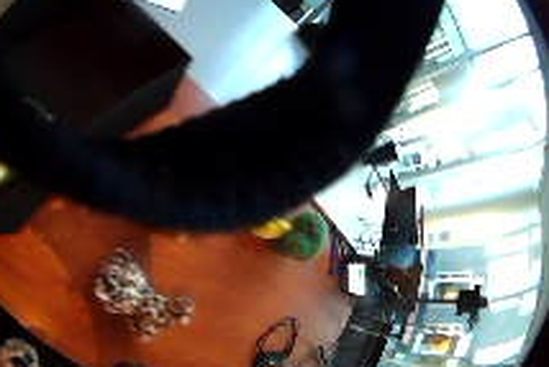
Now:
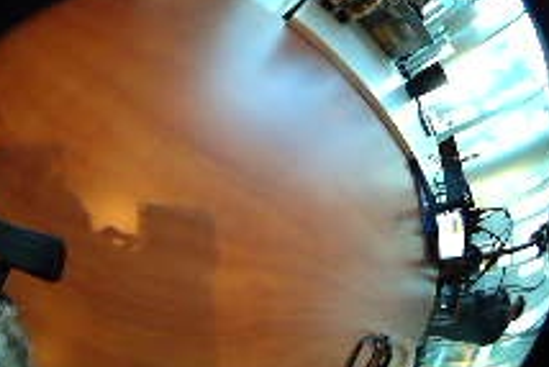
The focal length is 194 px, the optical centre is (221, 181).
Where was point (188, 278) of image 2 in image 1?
[189, 282]
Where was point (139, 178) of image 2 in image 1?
[176, 250]
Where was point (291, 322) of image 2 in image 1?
[223, 303]
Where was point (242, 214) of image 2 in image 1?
[209, 262]
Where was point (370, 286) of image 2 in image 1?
[268, 297]
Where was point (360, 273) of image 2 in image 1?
[261, 289]
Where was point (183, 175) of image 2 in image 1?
[190, 249]
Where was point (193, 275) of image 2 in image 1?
[190, 281]
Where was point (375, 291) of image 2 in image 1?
[272, 300]
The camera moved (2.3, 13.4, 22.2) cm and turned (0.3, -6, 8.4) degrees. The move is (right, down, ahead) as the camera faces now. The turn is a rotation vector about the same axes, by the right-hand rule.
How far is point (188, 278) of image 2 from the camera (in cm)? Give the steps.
Match in image 1: (189, 282)
Lens distortion: too large to triangulate
Depth by eye ≈ 10.6 cm
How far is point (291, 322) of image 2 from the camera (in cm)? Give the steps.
Match in image 1: (223, 303)
Lens distortion: too large to triangulate
Depth by eye ≈ 12.2 cm
